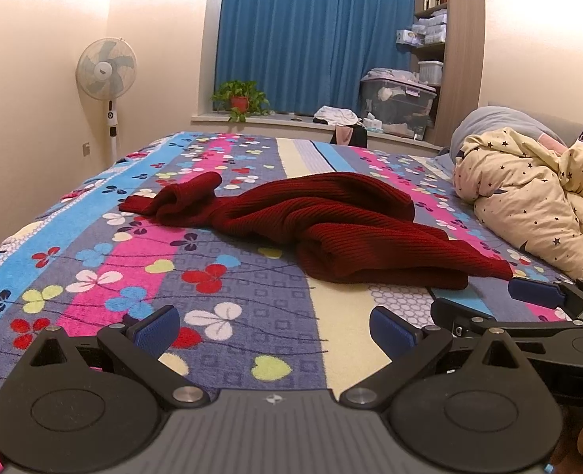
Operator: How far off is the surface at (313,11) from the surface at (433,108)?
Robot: 1.40 metres
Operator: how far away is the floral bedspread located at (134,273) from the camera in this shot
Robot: 0.39 metres
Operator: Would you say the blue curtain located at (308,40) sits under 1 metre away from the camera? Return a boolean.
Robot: false
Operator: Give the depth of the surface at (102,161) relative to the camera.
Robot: 1.87 metres
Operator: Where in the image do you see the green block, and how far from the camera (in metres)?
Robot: not visible
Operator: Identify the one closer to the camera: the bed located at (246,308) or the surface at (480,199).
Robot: the bed located at (246,308)
